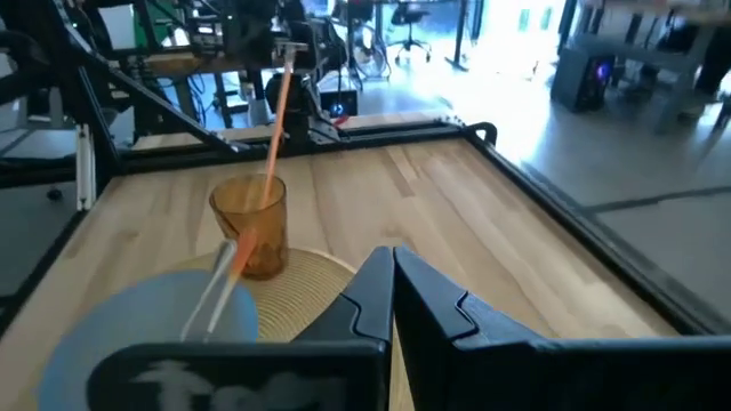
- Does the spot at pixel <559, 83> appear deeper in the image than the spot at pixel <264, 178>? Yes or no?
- yes
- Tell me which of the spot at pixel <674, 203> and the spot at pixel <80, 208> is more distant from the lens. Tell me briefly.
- The spot at pixel <674, 203>.
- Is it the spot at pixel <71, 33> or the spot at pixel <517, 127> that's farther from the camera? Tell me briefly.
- The spot at pixel <517, 127> sits farther back.
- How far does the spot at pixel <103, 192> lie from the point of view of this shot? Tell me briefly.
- Around 65.4 centimeters.
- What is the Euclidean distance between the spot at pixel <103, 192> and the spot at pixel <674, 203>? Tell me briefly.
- Best guess: 260.3 centimeters.
